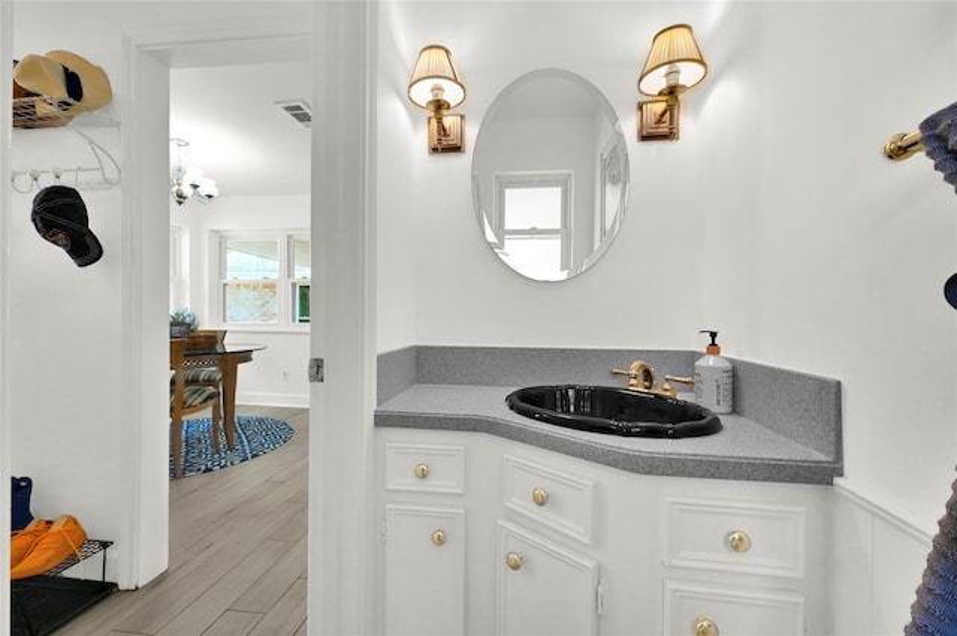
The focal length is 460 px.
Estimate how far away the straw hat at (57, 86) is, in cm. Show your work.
Edge pixels: (22, 57), (108, 104)
True size ≈ 34.8 cm
Size in pixels = √((108 - 22)² + (104 - 57)²) = 98 px
Depth = focal length · true size / size in pixels = 460 · 34.8 / 98 = 163.3 cm
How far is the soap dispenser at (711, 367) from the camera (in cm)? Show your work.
Edge pixels: (714, 330), (714, 412)
True size ≈ 24.3 cm
Size in pixels = 412 - 330 = 82 px
Depth = focal length · true size / size in pixels = 460 · 24.3 / 82 = 136.3 cm
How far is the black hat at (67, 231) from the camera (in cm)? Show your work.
Edge pixels: (47, 186), (80, 267)
True size ≈ 31.4 cm
Size in pixels = √((80 - 47)² + (267 - 186)²) = 87 px
Depth = focal length · true size / size in pixels = 460 · 31.4 / 87 = 166.0 cm
